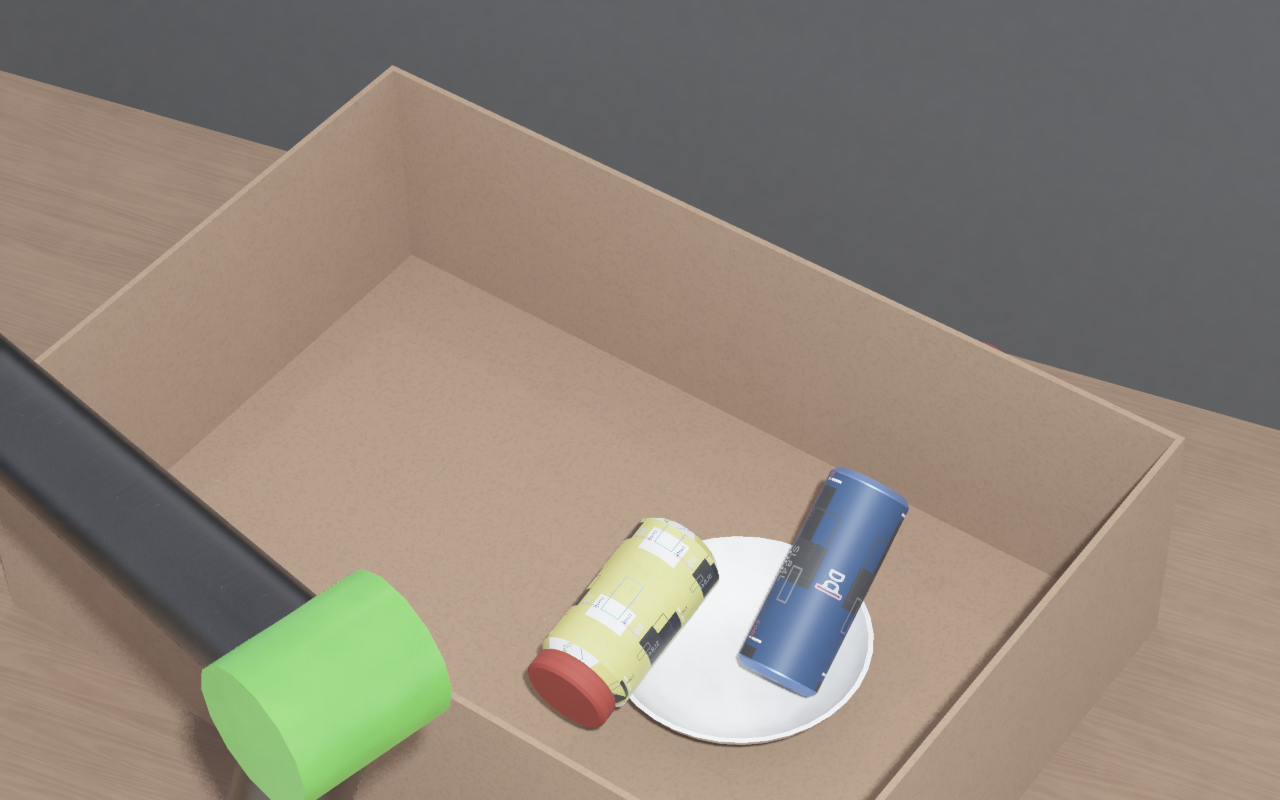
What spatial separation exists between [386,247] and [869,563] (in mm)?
472

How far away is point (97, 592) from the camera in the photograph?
6.117 feet

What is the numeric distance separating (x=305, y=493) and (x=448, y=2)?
58.8cm

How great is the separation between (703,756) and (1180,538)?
35.3cm

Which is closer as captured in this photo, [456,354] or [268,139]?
[456,354]

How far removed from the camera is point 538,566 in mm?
1960

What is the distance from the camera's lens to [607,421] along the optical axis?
2.048 metres

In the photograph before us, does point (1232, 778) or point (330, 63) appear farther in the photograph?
point (330, 63)

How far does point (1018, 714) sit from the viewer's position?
1753mm

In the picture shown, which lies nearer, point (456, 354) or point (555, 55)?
point (456, 354)

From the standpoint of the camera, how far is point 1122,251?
233.8cm

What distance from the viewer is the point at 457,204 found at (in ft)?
6.877

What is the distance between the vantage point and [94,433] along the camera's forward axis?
146.5cm

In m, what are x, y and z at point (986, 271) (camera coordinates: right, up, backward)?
(0.272, 0.101, -2.411)

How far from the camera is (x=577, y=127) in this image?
8.167ft

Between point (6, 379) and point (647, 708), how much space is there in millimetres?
489

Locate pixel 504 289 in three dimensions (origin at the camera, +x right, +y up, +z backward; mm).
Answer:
(-94, 76, -2123)
